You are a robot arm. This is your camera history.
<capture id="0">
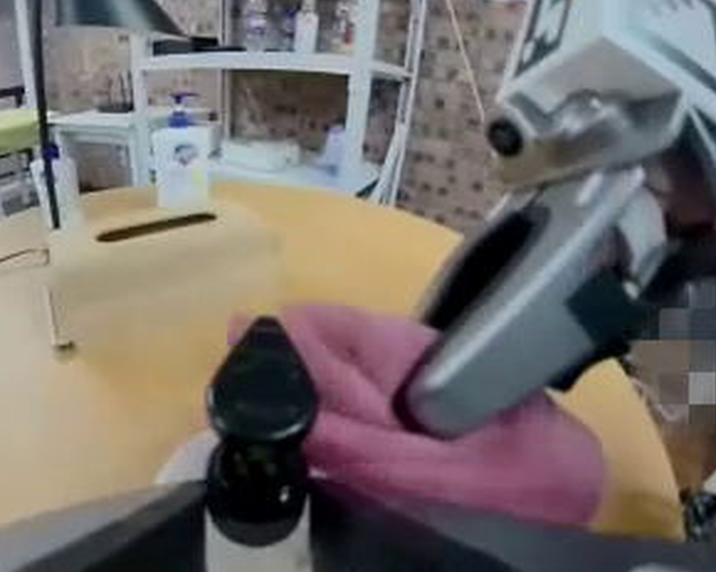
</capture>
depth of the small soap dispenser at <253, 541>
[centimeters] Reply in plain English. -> Looking through the camera, the small soap dispenser at <253, 541> is about 9.5cm away.
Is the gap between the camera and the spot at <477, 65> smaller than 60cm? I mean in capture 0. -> no
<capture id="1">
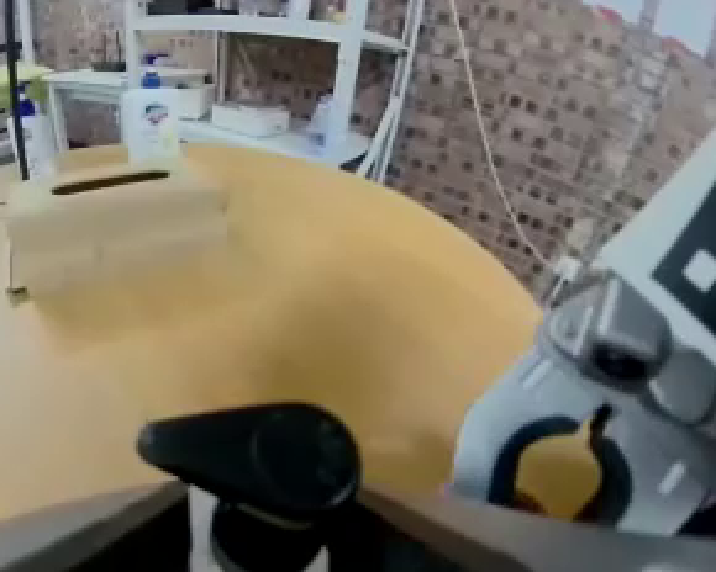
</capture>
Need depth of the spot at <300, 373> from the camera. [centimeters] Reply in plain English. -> The spot at <300, 373> appears at a camera distance of 29.4cm.
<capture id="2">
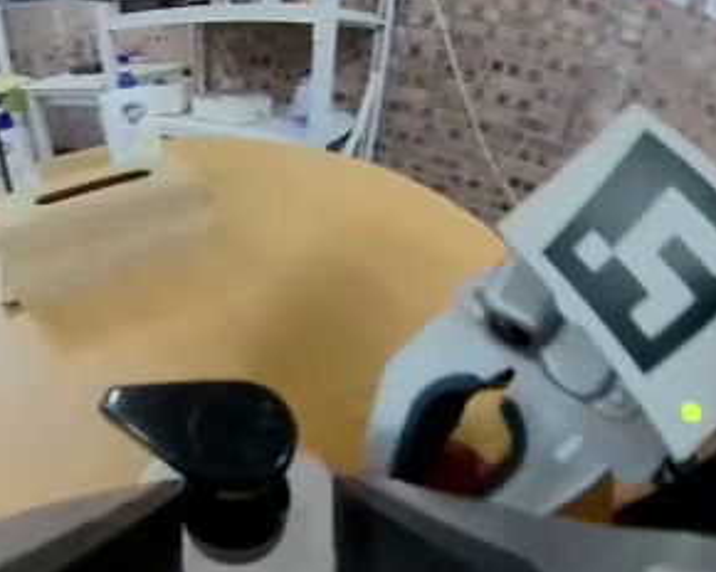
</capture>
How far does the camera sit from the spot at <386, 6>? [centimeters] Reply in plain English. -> The distance from the camera to the spot at <386, 6> is 127.3cm.
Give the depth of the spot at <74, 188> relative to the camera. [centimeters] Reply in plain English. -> From the lens, the spot at <74, 188> is about 31.2cm away.
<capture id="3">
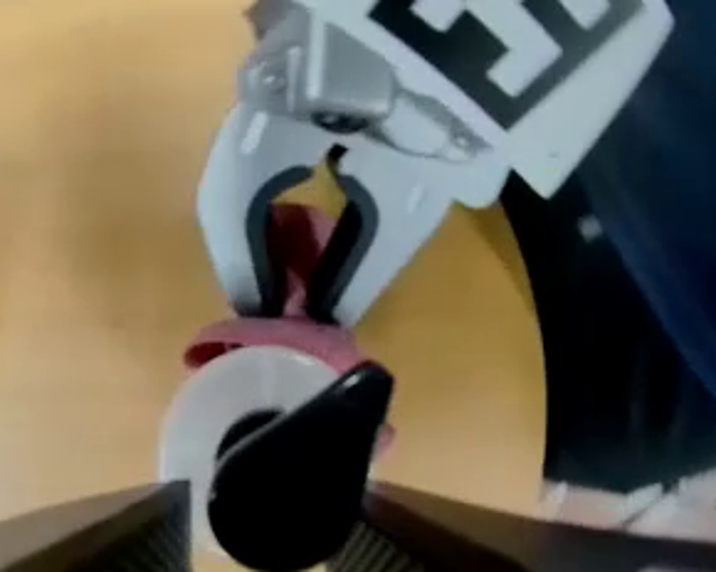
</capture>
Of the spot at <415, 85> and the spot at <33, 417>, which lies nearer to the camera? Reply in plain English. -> Between the spot at <415, 85> and the spot at <33, 417>, the one closer to the camera is the spot at <415, 85>.
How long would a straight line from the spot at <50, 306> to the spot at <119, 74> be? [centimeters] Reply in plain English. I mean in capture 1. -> In the real scene, the spot at <50, 306> and the spot at <119, 74> are separated by 190.8cm, point to point.
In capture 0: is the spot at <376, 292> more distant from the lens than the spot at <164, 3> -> no
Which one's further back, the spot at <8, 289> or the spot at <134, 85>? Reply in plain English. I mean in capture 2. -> Ranking the spot at <8, 289> and the spot at <134, 85> by depth, the farther comes out as the spot at <134, 85>.
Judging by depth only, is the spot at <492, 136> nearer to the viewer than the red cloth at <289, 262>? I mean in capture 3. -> yes
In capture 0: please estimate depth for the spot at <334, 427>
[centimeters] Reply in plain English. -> From where the picture was taken, the spot at <334, 427> is about 12.1cm away.
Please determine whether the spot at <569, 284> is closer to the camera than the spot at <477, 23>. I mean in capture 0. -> yes
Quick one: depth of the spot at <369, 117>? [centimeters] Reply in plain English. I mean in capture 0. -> The scene depth at the spot at <369, 117> is 159.4cm.
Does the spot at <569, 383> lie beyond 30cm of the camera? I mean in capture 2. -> no
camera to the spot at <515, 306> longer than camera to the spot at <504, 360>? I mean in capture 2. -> no
